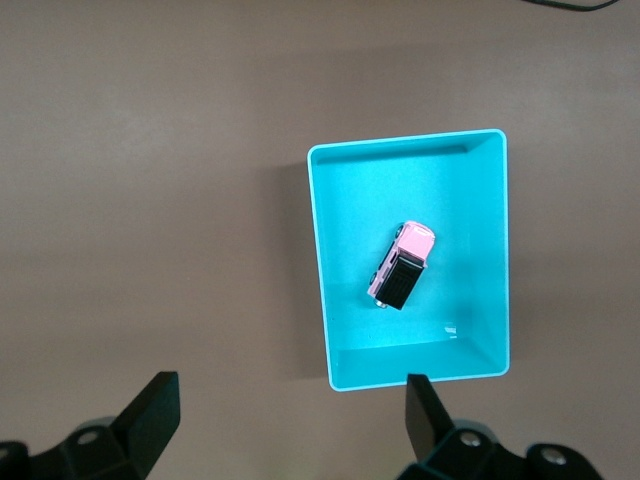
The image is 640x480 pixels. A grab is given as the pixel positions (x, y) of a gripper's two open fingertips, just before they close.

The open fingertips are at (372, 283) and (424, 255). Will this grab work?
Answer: No

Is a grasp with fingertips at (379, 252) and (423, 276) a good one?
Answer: Yes

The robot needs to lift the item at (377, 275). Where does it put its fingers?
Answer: [[370, 272], [429, 265]]

